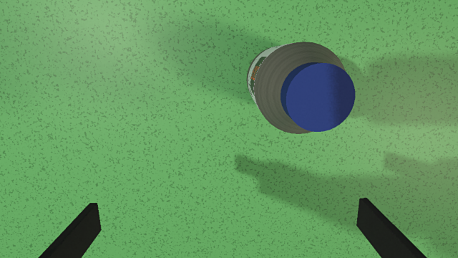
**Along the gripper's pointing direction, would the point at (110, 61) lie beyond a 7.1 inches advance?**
No.

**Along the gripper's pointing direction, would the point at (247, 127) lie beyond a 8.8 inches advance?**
No.

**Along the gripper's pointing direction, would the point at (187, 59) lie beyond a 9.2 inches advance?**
No.

